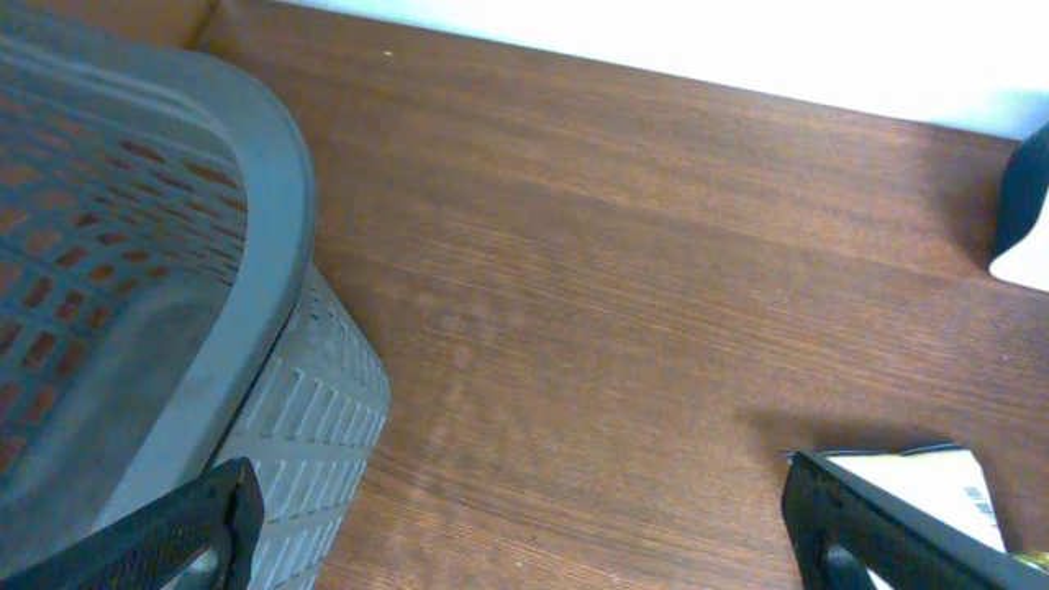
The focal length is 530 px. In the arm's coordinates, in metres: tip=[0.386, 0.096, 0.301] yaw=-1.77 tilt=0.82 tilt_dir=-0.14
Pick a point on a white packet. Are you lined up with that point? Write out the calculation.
White packet: pixel (938, 494)
Spot straight below the gripper: (549, 496)
Gap right in the picture ≈ 0.262 m
Gap up in the picture ≈ 0.003 m
Picture right, in the arm's axes = (cos(yaw), sin(yaw)) = (cos(-1.77), sin(-1.77)) = (-0.198, -0.980)
Picture up, in the arm's axes = (-sin(yaw), cos(yaw)) = (0.980, -0.198)
Move = gap right * picture right + gap up * picture up = 0.262 * (-0.198, -0.980) + 0.003 * (0.980, -0.198) = (-0.049, -0.257) m
Target = tip + move = (0.386, 0.096) + (-0.049, -0.257) = (0.337, -0.161) m
Length of the move = sqrt((-0.049)^2 + (-0.257)^2) = 0.262 m
Lined up (within 0.02 m)? 0.262 >= 0.02, so no
